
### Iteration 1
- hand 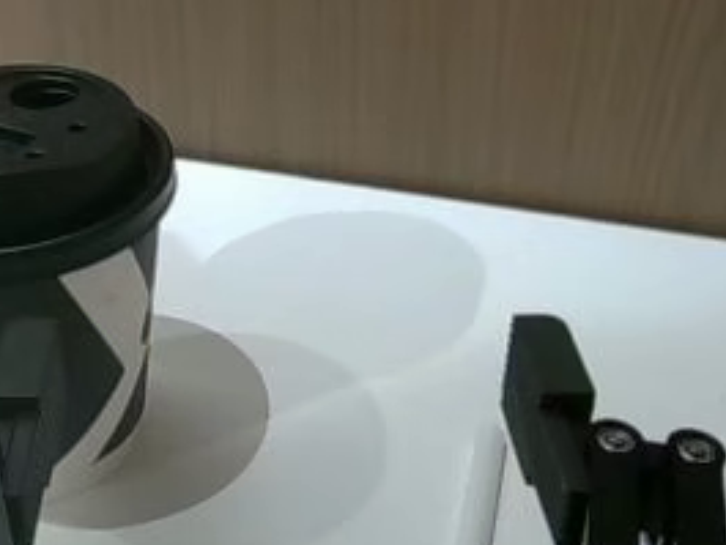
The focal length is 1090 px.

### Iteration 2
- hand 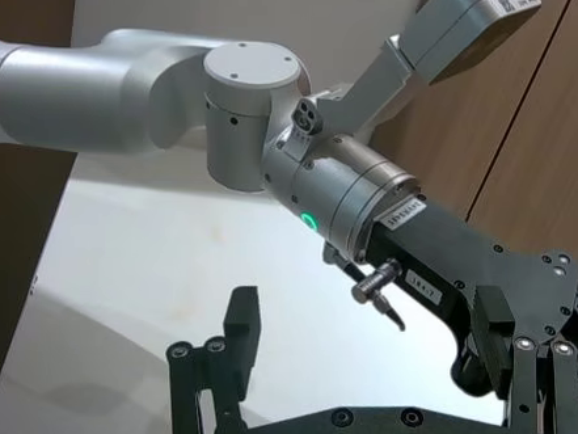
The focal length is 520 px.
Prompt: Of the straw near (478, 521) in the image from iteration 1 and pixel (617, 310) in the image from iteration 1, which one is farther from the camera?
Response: I'd go with pixel (617, 310) in the image from iteration 1.

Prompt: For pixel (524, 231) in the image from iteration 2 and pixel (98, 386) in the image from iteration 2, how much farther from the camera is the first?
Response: Around 125 mm deeper.

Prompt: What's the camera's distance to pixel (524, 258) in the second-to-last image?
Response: About 426 mm from the camera.

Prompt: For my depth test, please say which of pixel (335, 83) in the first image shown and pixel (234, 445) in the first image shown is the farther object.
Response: Farther: pixel (335, 83) in the first image shown

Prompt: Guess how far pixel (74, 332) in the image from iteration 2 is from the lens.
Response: The camera is 492 mm from pixel (74, 332) in the image from iteration 2.

